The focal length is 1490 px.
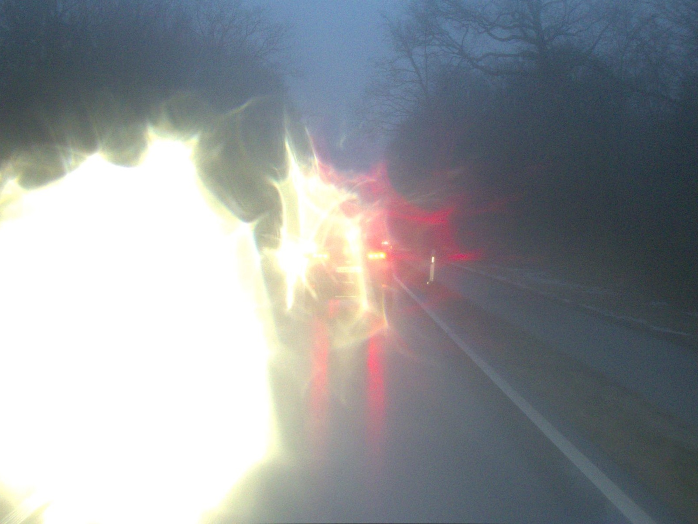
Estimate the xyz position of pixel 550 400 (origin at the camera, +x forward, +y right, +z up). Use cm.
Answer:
(1472, 199, -136)

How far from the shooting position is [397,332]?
94.4ft

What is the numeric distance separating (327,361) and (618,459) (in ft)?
61.0

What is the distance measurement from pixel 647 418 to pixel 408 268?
1548cm

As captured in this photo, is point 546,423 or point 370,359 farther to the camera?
point 370,359

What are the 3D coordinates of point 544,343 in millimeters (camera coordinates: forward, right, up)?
(22167, 2900, -1207)

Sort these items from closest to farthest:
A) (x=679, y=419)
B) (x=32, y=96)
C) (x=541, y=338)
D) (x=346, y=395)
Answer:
(x=679, y=419) → (x=541, y=338) → (x=346, y=395) → (x=32, y=96)

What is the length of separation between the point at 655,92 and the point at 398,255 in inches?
782

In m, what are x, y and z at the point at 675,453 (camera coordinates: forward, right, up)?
(11.12, 2.43, -1.42)

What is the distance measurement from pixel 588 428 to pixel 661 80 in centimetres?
2864

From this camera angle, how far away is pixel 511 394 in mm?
15274

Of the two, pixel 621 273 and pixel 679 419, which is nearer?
pixel 679 419

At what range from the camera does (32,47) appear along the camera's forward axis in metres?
48.3

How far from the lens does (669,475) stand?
32.6 ft

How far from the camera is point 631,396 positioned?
592 inches

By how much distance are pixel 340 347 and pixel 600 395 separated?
46.4ft

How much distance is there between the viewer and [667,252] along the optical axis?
40331 mm

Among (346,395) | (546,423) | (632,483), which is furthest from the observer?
(346,395)

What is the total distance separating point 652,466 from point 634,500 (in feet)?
5.94

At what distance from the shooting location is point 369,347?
94.3 feet

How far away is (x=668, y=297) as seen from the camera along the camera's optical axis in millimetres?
39602

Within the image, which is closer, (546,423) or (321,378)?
(546,423)

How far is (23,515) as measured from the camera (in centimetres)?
803
